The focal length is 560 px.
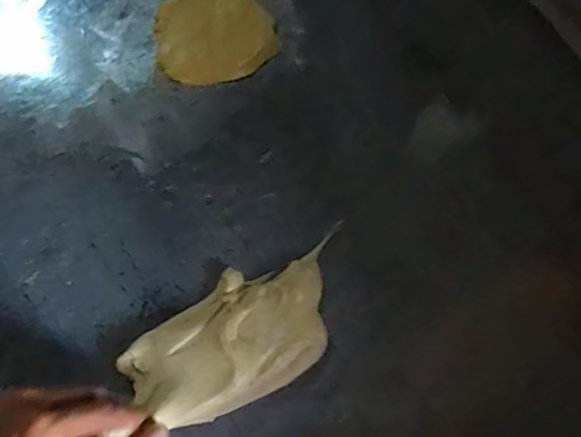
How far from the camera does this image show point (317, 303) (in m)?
0.482

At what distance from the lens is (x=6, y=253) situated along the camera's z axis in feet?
1.506

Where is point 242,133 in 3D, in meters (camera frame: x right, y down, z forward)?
(-0.046, -0.079, 0.526)

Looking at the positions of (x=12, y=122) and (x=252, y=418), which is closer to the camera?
(x=252, y=418)

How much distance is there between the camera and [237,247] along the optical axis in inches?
19.56

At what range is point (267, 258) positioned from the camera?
0.498 meters

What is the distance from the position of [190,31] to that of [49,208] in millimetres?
220

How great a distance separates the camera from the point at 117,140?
0.501 metres

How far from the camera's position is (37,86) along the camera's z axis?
515mm

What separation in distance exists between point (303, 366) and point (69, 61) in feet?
1.181

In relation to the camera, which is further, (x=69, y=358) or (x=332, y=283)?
(x=332, y=283)

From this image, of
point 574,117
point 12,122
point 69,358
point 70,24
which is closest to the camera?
point 69,358

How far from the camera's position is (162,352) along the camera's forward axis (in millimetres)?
440

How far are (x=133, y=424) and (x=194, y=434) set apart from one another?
7.4cm

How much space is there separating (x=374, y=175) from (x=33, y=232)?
31.3cm

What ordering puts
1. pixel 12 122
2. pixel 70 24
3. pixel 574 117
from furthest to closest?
pixel 574 117
pixel 70 24
pixel 12 122

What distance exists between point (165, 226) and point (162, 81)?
0.476 feet

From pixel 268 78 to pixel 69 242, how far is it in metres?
0.245

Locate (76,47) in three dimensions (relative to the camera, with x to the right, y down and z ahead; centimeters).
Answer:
(-20.9, -16.6, 53.7)

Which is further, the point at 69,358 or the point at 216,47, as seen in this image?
the point at 216,47

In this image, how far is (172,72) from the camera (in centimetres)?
53.5

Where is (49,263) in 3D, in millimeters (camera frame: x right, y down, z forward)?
(-208, 39, 463)

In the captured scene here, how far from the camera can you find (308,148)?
0.535 m
